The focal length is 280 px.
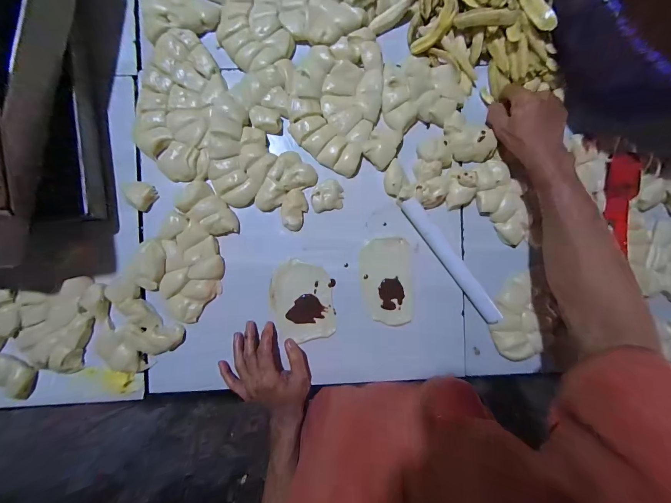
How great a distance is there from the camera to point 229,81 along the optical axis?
43.3 centimetres

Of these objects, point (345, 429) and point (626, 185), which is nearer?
point (345, 429)

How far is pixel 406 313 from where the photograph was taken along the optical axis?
0.45m

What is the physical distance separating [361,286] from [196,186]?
0.983 feet

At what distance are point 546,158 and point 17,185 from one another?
2.111 ft

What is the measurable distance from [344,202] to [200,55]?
12.19 inches

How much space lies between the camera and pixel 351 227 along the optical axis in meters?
0.45

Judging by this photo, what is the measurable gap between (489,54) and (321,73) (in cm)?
25.9

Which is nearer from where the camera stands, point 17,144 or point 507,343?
point 17,144

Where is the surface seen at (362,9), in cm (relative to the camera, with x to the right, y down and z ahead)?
(3.9, -35.5, 41.4)

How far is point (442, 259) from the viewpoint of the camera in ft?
1.47

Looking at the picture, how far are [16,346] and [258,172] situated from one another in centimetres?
43.5

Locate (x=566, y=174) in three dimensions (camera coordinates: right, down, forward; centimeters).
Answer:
(28.8, -9.6, 35.3)

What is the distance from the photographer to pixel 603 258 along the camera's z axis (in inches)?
12.11

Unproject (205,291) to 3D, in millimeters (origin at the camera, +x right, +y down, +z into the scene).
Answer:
(-197, 61, 430)

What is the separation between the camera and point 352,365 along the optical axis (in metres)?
0.45

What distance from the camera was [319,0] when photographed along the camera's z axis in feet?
1.38

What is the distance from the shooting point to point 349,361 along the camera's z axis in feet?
1.49

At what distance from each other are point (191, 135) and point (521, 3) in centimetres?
51.0

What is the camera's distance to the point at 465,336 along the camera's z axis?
458 millimetres

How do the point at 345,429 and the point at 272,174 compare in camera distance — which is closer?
the point at 345,429
